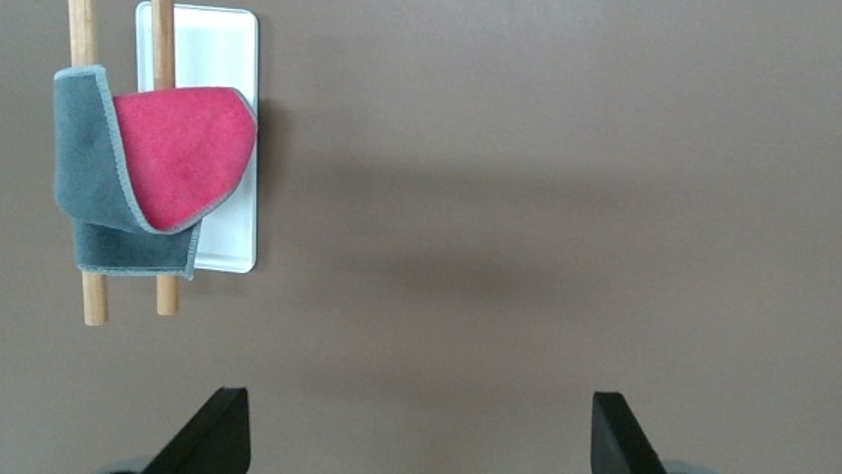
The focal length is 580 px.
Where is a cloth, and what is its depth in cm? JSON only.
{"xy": [147, 161], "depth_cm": 40.9}
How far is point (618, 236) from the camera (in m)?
0.533
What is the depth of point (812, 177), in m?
0.512
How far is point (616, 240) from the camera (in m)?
0.534
